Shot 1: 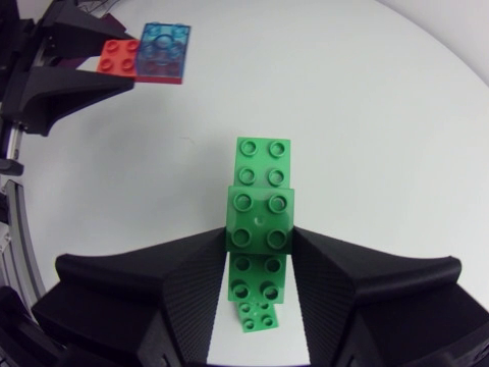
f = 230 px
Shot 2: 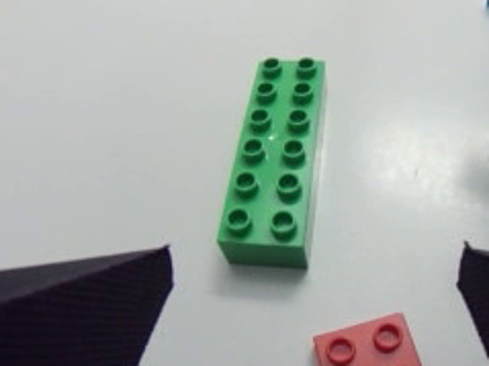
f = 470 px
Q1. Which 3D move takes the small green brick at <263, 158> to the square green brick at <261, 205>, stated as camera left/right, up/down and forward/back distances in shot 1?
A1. 0.1 cm left, 2.3 cm down and 2.3 cm back

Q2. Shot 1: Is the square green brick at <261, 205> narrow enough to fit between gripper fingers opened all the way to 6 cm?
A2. Yes

